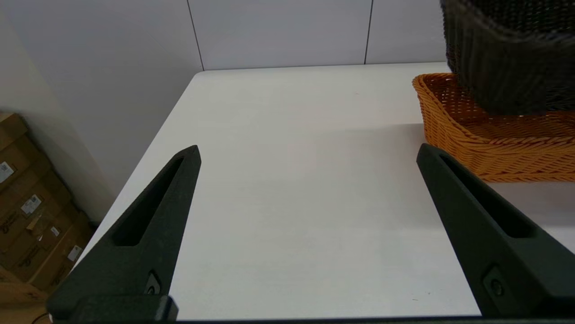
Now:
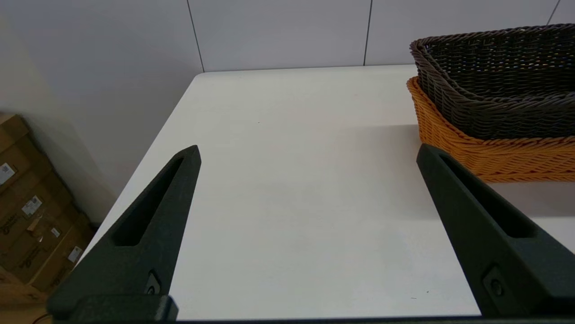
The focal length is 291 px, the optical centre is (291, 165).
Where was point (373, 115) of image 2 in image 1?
[375, 114]
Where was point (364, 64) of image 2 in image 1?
[364, 62]
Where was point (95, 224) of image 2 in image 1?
[94, 223]
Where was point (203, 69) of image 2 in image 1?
[202, 67]
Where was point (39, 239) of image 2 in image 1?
[39, 238]
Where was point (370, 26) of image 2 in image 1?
[372, 24]
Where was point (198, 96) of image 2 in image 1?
[198, 94]
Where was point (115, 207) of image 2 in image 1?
[115, 206]
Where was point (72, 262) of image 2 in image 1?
[72, 261]
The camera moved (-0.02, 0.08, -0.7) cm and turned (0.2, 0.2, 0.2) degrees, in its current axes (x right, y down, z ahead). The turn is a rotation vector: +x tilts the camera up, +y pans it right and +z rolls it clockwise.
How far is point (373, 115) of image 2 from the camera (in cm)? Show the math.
In image 1: (375, 114)
Lens distortion: small
Corrected for the turn = (375, 114) rotated by (-0.2, -0.2, -0.2) degrees = (374, 115)
Shift in x = 374 - 373 = 1 px, too small to triangulate
Depth: about 53.6 cm
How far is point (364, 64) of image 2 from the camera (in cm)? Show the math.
In image 1: (364, 62)
Lens distortion: small
Corrected for the turn = (364, 62) rotated by (-0.2, -0.2, -0.2) degrees = (362, 63)
Shift in x = 362 - 364 = -2 px, too small to triangulate
Depth: about 70.4 cm
